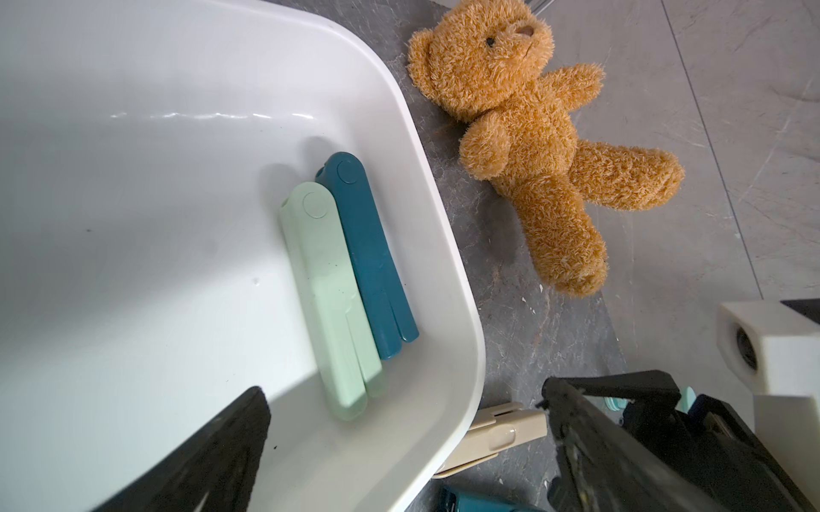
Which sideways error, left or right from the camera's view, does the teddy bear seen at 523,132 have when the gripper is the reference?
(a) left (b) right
(b) right
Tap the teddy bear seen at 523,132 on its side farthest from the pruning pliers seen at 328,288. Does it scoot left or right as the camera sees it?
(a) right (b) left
(b) left
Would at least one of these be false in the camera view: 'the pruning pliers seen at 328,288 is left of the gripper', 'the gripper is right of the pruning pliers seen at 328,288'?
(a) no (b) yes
(a) no
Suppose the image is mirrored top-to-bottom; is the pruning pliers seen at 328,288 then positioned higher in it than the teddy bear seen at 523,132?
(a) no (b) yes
(b) yes
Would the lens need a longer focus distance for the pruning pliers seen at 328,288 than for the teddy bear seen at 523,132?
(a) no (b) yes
(a) no
